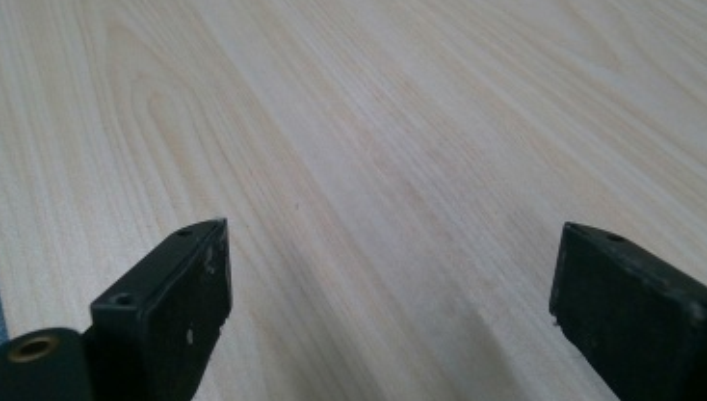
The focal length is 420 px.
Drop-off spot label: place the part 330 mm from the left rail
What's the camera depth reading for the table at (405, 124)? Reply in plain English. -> That's 158 mm.
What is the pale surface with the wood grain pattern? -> A wooden-looking tabletop
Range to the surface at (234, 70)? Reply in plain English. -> Its depth is about 172 mm.
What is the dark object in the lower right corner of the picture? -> It is one of the gripper's black fingers.
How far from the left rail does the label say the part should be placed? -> The label says to place the part 330 mm from the left rail.
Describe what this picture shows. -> Two black gripper fingers are held open over a bare, light wood-grain surface.
